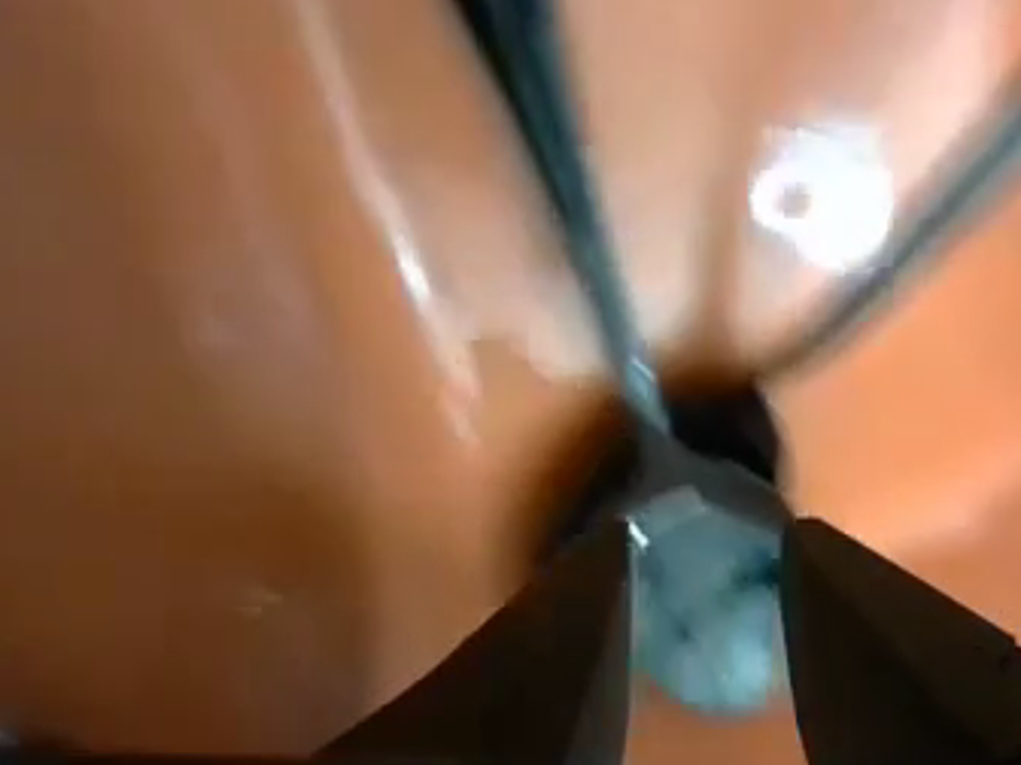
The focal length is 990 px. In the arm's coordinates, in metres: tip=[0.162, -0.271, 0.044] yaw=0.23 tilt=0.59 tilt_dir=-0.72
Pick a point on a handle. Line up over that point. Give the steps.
Handle: at (515, 74)
Spot straight below the gripper: (552, 276)
Offset right in the image ≈ -0.003 m
Offset up in the image ≈ 0.031 m
Image right, in the arm's axes = (cos(yaw), sin(yaw)) = (cos(0.23), sin(0.23)) = (0.974, 0.228)
Image up, in the arm's axes = (-sin(yaw), cos(yaw)) = (-0.228, 0.974)
Move = offset right * image right + offset up * image up = -0.003 * (0.974, 0.228) + 0.031 * (-0.228, 0.974) = (-0.010, 0.030) m
New position = tip + move = (0.162, -0.271) + (-0.010, 0.030) = (0.152, -0.241) m
Length of the move = sqrt((-0.010)^2 + 0.030^2) = 0.032 m
Lined up before the move (within 0.02 m)? 0.032 >= 0.02, so no
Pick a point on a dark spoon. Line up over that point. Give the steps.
Dark spoon: at (545, 168)
Spot straight below the gripper: (552, 276)
Offset right in the image ≈ 0.000 m
Offset up in the image ≈ 0.017 m
Image right, in the arm's axes = (cos(yaw), sin(yaw)) = (cos(0.23), sin(0.23)) = (0.974, 0.228)
Image up, in the arm's axes = (-sin(yaw), cos(yaw)) = (-0.228, 0.974)
Move = offset right * image right + offset up * image up = 0.000 * (0.974, 0.228) + 0.017 * (-0.228, 0.974) = (-0.004, 0.017) m
New position = tip + move = (0.162, -0.271) + (-0.004, 0.017) = (0.158, -0.254) m
Length of the move = sqrt((-0.004)^2 + 0.017^2) = 0.017 m
Lined up before the move (within 0.02 m)? 0.017 < 0.02, so yes
